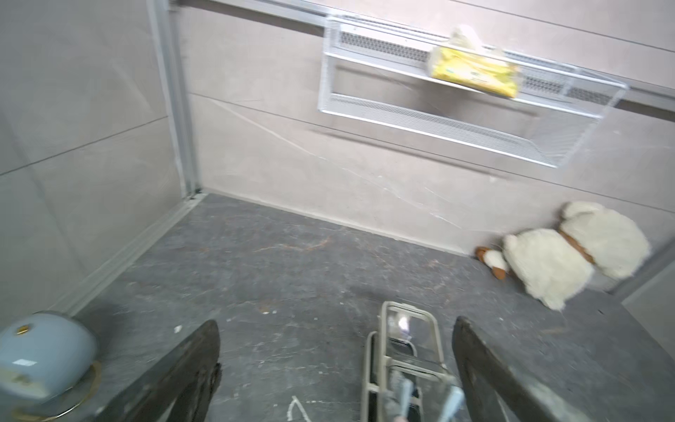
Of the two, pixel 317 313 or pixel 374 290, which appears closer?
pixel 317 313

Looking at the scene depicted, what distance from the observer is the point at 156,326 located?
0.361 meters

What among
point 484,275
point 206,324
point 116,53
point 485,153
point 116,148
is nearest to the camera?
point 206,324

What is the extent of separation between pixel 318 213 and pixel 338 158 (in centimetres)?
16.6

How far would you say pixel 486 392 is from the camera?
0.247 feet

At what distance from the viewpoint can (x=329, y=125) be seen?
0.548m

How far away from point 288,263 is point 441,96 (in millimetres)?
454

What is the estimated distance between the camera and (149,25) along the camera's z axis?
18.12 inches

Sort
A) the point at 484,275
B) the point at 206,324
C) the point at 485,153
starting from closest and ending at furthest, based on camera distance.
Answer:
1. the point at 206,324
2. the point at 485,153
3. the point at 484,275

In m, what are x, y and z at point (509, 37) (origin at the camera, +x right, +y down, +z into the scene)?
(0.306, -0.273, 0.419)

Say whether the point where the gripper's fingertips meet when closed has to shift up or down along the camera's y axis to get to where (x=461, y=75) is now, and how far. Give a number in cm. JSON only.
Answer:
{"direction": "up", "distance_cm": 22.3}

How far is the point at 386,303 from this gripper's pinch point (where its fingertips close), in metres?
0.284

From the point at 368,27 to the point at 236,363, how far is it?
0.550 metres

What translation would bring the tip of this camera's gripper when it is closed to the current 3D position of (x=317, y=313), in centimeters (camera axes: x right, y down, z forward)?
(-3.4, 13.8, 33.0)

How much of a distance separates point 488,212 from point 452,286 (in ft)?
0.665

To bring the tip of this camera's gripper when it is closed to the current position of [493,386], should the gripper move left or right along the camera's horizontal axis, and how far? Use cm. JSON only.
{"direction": "right", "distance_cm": 4.6}

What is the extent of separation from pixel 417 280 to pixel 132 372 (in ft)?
1.650

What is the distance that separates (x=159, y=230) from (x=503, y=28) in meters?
0.764

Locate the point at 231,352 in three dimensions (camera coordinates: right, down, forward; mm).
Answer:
(-156, 209, 351)

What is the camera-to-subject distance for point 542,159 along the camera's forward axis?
1.364 feet

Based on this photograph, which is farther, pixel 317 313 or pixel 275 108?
pixel 275 108

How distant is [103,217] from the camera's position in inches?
17.90

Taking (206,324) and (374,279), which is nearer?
(206,324)

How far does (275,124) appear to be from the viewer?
1.861 feet

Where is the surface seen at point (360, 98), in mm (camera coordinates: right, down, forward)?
(51, -208, 508)

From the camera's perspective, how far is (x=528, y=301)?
0.541m

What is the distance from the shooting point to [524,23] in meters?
0.407
